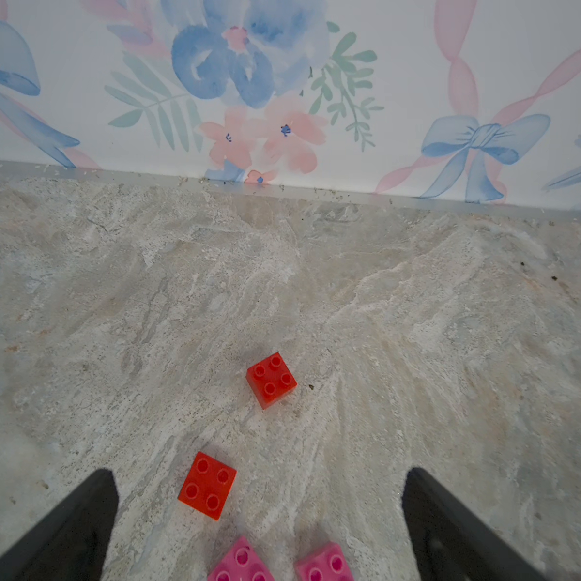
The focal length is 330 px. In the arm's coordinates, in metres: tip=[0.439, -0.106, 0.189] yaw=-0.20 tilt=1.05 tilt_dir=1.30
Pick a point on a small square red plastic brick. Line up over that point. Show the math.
Small square red plastic brick: pixel (207, 485)
Going straight down, the gripper lands at: (233, 506)
Gap right in the picture ~ -0.020 m
Gap up in the picture ~ 0.011 m
Picture right, in the arm's axes = (cos(yaw), sin(yaw)) = (cos(-0.20), sin(-0.20)) = (0.980, -0.199)
Picture up, in the arm's axes = (-sin(yaw), cos(yaw)) = (0.199, 0.980)
Move = gap right * picture right + gap up * picture up = -0.020 * (0.980, -0.199) + 0.011 * (0.199, 0.980) = (-0.017, 0.015) m
New position = tip + move = (0.439, -0.106) + (-0.017, 0.015) = (0.422, -0.091) m
Length of the move = sqrt((-0.017)**2 + 0.015**2) = 0.023 m
Lined up already (within 0.02 m)? 0.023 >= 0.02, so no
